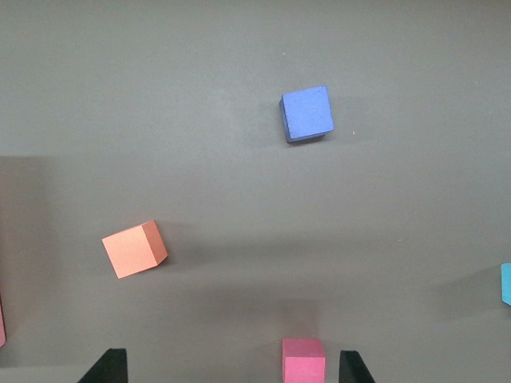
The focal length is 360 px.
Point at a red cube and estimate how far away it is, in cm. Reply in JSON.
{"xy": [303, 364], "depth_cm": 52.0}
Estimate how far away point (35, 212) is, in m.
0.55
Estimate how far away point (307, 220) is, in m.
0.55
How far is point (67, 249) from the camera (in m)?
0.56
